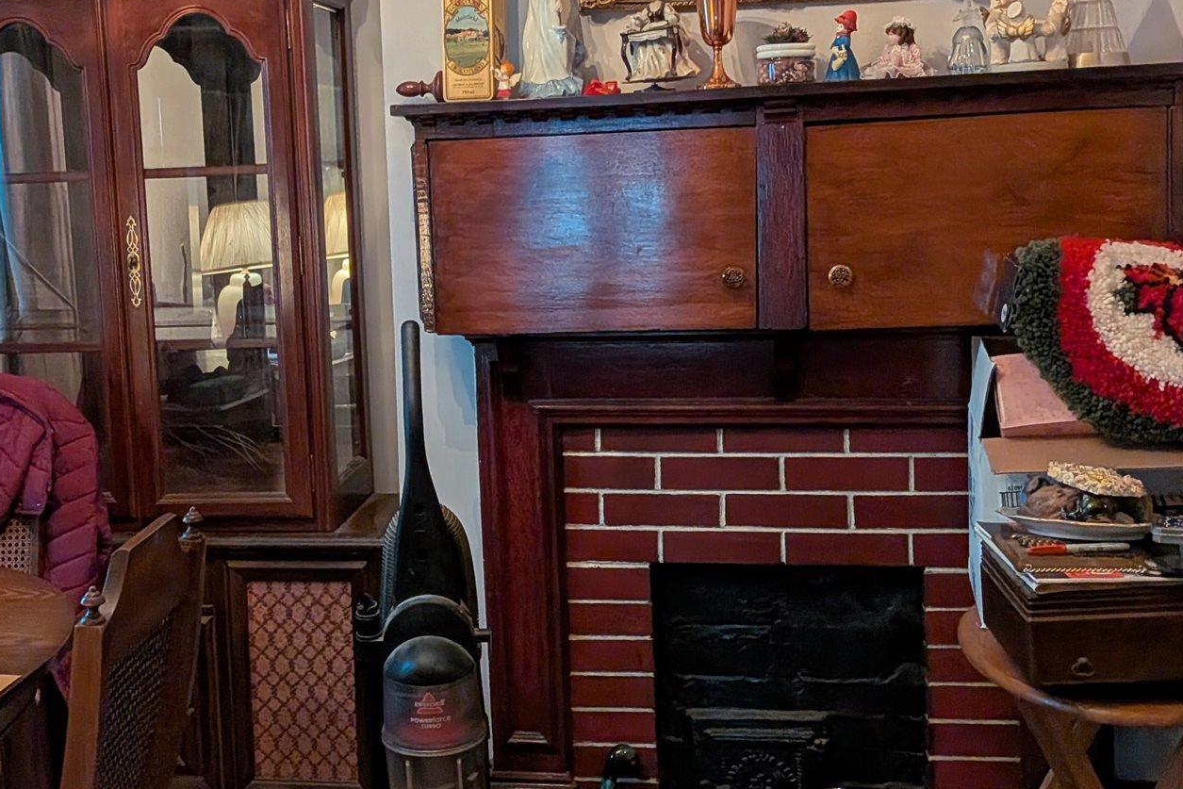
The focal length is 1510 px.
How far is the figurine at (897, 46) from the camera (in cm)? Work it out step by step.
Edges: (862, 68), (928, 68)
Physical size ~ 10.5 cm
Size in the image = 928 - 862 = 66 px
Distance from the camera = focal length * physical size / size in the image = 1510 * 10.5 / 66 = 240.2 cm
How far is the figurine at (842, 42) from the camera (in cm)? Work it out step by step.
Edges: (842, 11), (844, 81)
Physical size ~ 11.5 cm
Size in the image = sqrt((844 - 842)**2 + (81 - 11)**2) = 70 px
Distance from the camera = focal length * physical size / size in the image = 1510 * 11.5 / 70 = 248.1 cm
